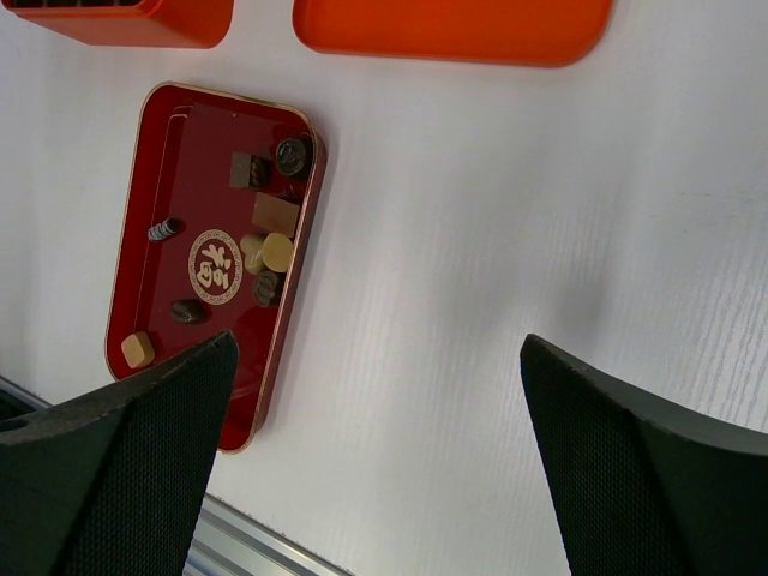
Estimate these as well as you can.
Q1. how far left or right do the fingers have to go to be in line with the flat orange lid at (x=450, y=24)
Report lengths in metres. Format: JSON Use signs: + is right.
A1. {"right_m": 0.037}

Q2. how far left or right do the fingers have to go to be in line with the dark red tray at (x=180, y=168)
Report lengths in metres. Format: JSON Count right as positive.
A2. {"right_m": -0.155}

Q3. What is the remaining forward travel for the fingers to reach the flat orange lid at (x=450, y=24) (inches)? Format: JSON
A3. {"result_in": 7.5}

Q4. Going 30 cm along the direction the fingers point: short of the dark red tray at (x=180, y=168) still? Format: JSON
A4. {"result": false}

